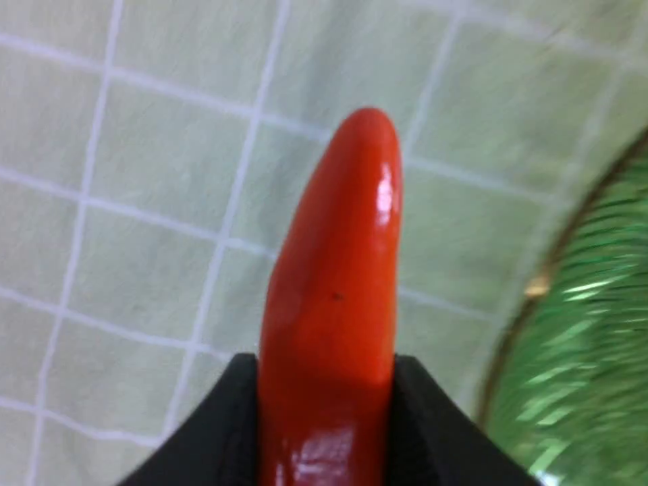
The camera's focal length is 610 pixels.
Q1. the camera and the spot at pixel (13, 330) less than 10 cm apart?
1. No
2. Yes
A1. 1

Q2. Which one is farther, camera-wise: the spot at pixel (405, 117) or the spot at pixel (71, 370)?
1. the spot at pixel (71, 370)
2. the spot at pixel (405, 117)
A2. 1

Q3. what depth is the spot at pixel (536, 308) at
1. 18.8 cm
2. 9.1 cm
A3. 1

Q4. At what distance from the camera does the spot at pixel (125, 268) appear?
1. 13.0 cm
2. 20.0 cm
A4. 2

Q5. Please report the distance between the lens and the spot at pixel (219, 117).
1. 8.5 cm
2. 18.2 cm
A5. 2

Q6. Depth to the spot at pixel (559, 460), please.
1. 19.9 cm
2. 39.0 cm
A6. 1

Q7. How far apart are the spot at pixel (405, 117) and the spot at pixel (536, 308) in real space, point to point?
1. 17.1 cm
2. 7.1 cm
3. 26.7 cm
4. 11.0 cm
A7. 2

